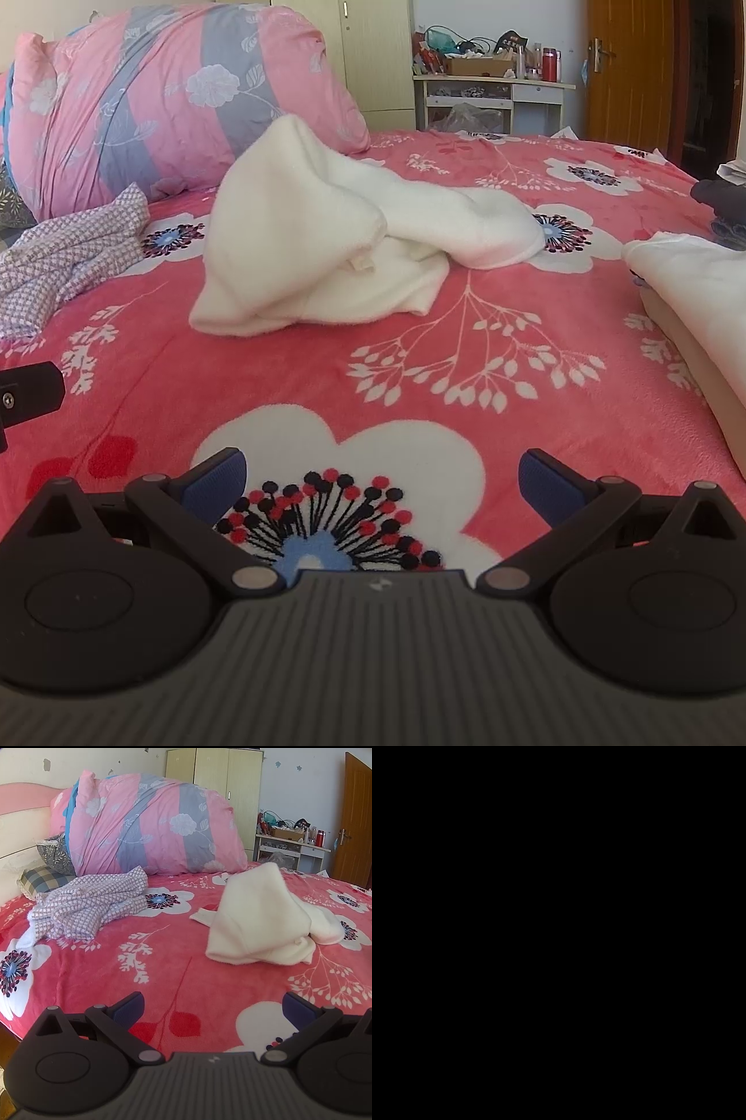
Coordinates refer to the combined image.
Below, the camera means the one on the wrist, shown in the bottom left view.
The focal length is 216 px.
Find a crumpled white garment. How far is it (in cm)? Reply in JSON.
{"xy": [257, 917], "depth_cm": 39.2}
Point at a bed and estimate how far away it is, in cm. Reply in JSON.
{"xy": [183, 977], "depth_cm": 38.3}
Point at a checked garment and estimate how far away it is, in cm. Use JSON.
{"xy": [91, 902], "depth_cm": 48.5}
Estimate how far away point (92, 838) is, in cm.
67.2
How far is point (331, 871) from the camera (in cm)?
209.0
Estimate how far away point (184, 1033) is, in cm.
27.7
